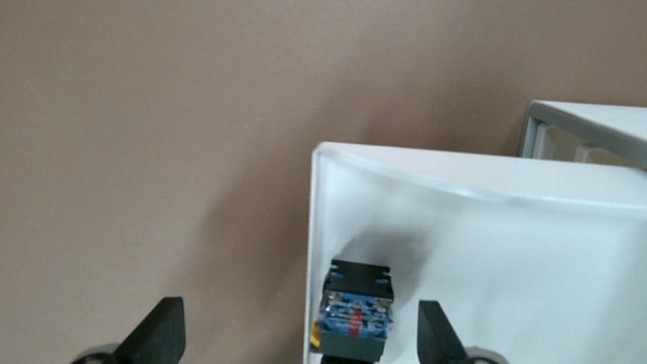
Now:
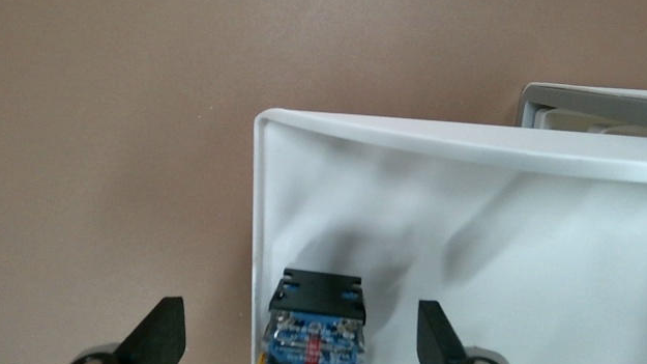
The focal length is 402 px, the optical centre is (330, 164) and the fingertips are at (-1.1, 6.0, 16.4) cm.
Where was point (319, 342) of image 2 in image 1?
[360, 314]
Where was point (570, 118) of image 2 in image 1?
[564, 137]
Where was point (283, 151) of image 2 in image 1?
[333, 174]
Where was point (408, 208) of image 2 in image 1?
[427, 218]
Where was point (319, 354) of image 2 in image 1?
[360, 322]
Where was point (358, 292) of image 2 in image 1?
[388, 279]
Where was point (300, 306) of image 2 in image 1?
[345, 288]
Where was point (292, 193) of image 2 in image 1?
[340, 205]
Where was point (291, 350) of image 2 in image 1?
[339, 319]
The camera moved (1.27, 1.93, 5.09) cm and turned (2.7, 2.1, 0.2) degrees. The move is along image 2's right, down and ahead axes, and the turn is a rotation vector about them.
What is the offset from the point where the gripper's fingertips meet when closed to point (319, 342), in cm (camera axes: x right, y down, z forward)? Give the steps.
In image 1: (360, 314)
Lens distortion: small
With the camera's turn undone = (360, 314) rotated by (-2.7, -2.1, -0.2) degrees = (346, 336)
Shift in x = 346 - 319 = 27 px
Pixels from centre = 346 - 330 = 16 px
Depth = (focal length * move right - pixels from centre * move ahead) / shift = (402 * 1.27 - 16 * 5.09) / 27 = (510.54 - 81.44) / 27 = 429.1 / 27 = 15.9 cm
Right of the camera = (x - centre x) * depth / focal length = (319 - 330) * 15.9 / 402 = -0.4 cm
Down from the camera = (y - centre y) * depth / focal length = (342 - 164) * 15.9 / 402 = 7.0 cm
Offset = (right, down, depth) - fingertips = (-0.4, 7.0, 15.9) - (-1.1, 6.0, 16.4) = (0.7, 1.0, -0.5) cm
Would closing now pinch that exact spot? maybe
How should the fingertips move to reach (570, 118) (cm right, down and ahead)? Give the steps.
In image 1: (564, 137)
Lens distortion: small
With the camera's turn undone = (564, 137) rotated by (-2.7, -2.1, -0.2) degrees = (544, 156)
Shift in y = 156 - 118 = 38 px
Pixels from centre = 156 - 164 = -8 px
Depth = (focal length * move down - pixels from centre * move ahead) / shift = (402 * 1.93 - (-8) * 5.09) / 38 = (775.86 - (-40.72)) / 38 = 816.58 / 38 = 21.5 cm
Right of the camera ≈ 13.0 cm
Down from the camera ≈ -2.5 cm
Offset = (right, down, depth) - fingertips = (13.0, -2.5, 21.5) - (-1.1, 6.0, 16.4) = (14.1, -8.5, 5.1) cm
Would closing now pinch that exact spot? no
